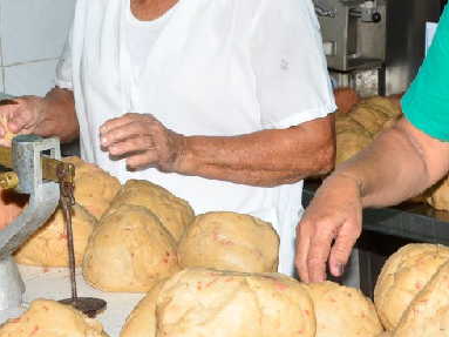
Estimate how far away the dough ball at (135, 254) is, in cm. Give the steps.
Opposite edges: (83, 258), (177, 258)
Actual size ≈ 22.8 cm
Size in the image = 177 − 83 = 94 px
Focal length ≈ 980 px
Depth = focal length × actual size / size in the image = 980 × 22.8 / 94 = 237.7 cm
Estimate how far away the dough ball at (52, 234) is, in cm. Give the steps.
Opposite edges: (80, 205), (22, 265)
Actual size ≈ 21.6 cm
Size in the image = √((80 − 22)² + (265 − 205)²) = 83 px
Depth = focal length × actual size / size in the image = 980 × 21.6 / 83 = 255.0 cm
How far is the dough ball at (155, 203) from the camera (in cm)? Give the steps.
Opposite edges: (119, 188), (188, 224)
Actual size ≈ 20.4 cm
Size in the image = √((188 − 119)² + (224 − 188)²) = 78 px
Depth = focal length × actual size / size in the image = 980 × 20.4 / 78 = 256.3 cm
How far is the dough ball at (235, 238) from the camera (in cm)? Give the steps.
Opposite edges: (179, 241), (279, 249)
Actual size ≈ 24.0 cm
Size in the image = √((279 − 179)² + (249 − 241)²) = 100 px
Depth = focal length × actual size / size in the image = 980 × 24.0 / 100 = 235.2 cm
